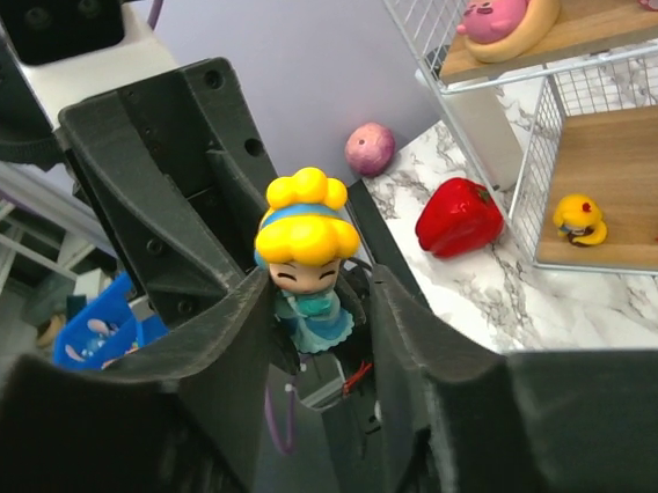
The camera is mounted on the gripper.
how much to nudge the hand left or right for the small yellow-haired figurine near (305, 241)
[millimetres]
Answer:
3 mm to the left
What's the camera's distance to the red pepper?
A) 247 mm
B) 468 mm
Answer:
B
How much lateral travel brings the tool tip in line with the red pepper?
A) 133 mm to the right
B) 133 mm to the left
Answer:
A
